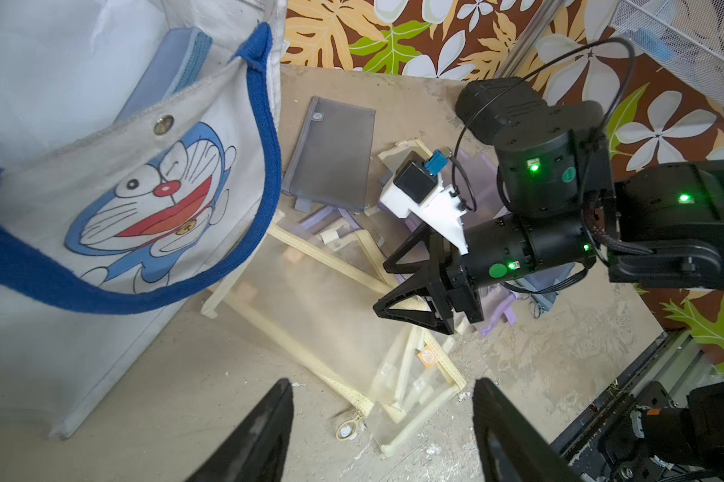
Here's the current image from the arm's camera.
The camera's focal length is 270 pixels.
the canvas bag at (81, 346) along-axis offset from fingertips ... 8.5cm
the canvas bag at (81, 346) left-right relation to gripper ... Left
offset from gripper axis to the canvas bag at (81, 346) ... 22.4cm left, 6.8cm down
